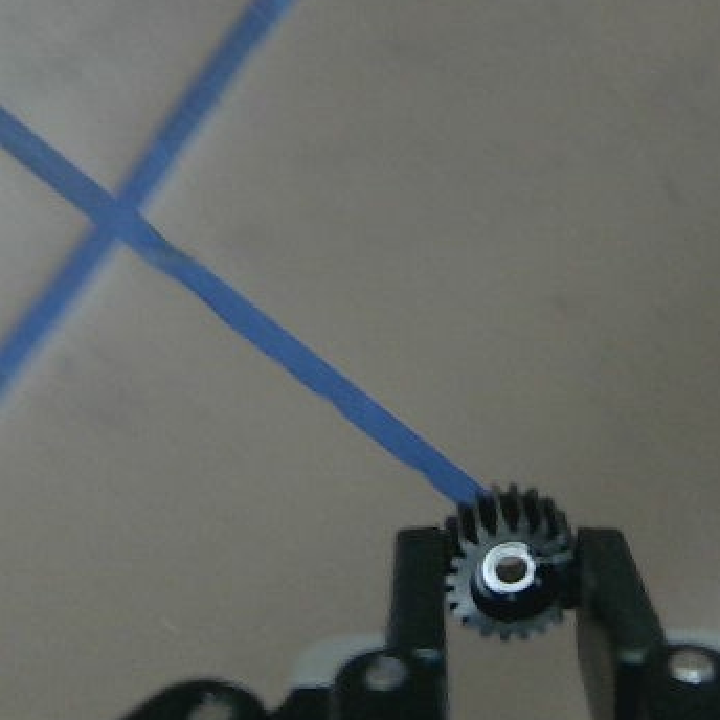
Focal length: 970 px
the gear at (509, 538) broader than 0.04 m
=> no
